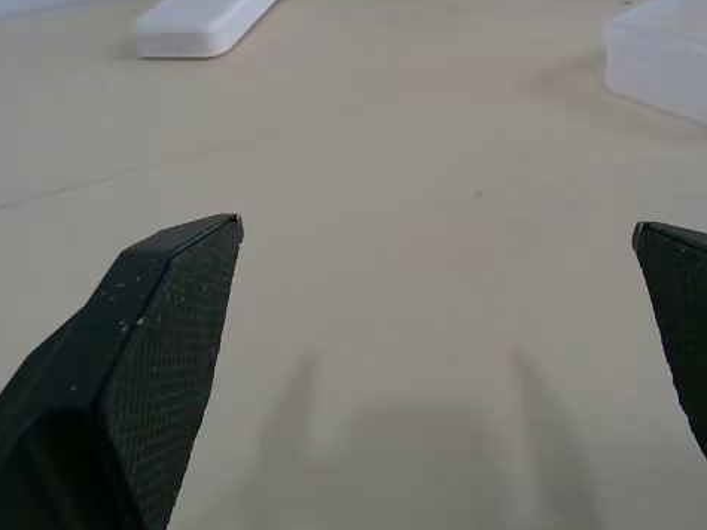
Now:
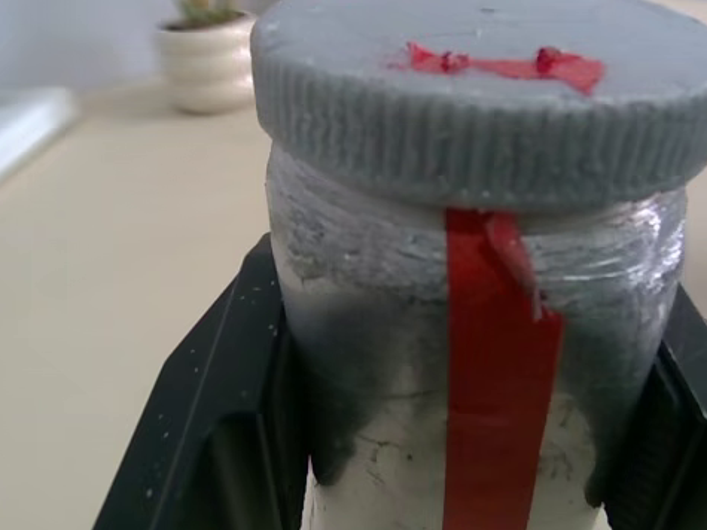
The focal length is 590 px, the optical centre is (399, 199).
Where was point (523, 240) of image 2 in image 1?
out of view
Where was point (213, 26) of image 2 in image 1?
out of view
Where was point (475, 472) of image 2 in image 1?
out of view
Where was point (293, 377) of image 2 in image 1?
on the gripper
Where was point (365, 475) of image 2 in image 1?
out of view
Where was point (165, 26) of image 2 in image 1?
out of view
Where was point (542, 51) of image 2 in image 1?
out of view
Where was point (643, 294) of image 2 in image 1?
out of view
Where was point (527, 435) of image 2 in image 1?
out of view
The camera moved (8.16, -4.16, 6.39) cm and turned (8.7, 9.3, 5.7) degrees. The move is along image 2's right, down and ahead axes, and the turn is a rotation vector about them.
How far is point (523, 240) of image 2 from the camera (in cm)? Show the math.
In image 1: out of view, so can't triangulate
Depth by eye ≈ 5.3 cm
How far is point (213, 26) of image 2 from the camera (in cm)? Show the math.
In image 1: out of view, so can't triangulate
Depth by eye ≈ 53.1 cm
